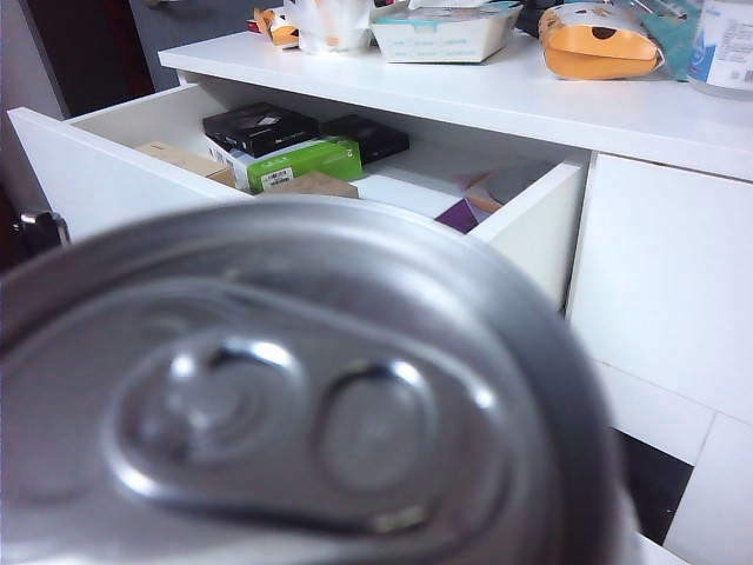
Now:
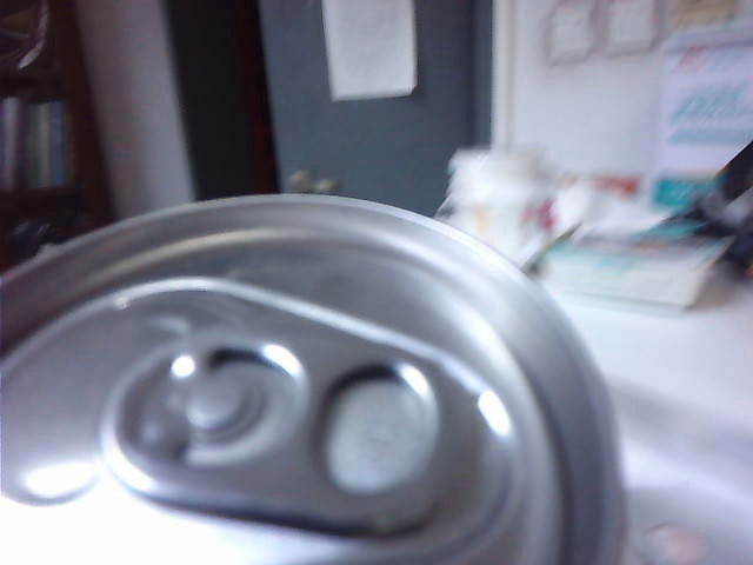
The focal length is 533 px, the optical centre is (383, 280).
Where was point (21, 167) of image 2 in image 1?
out of view
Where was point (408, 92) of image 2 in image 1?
out of view
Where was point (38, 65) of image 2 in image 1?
out of view
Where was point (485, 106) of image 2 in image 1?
out of view
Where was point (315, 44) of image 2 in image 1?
out of view
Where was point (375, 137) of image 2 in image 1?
out of view
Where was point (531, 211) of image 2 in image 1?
out of view
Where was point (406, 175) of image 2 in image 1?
out of view
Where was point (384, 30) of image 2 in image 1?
out of view
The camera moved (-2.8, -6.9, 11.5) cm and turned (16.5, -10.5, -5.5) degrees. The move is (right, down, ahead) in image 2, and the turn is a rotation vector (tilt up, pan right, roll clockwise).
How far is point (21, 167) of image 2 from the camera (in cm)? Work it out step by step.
Match in image 1: out of view, so can't triangulate
Depth by eye ≈ 183.1 cm
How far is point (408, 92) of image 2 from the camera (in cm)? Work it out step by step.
Match in image 1: out of view, so can't triangulate
Depth by eye ≈ 128.3 cm
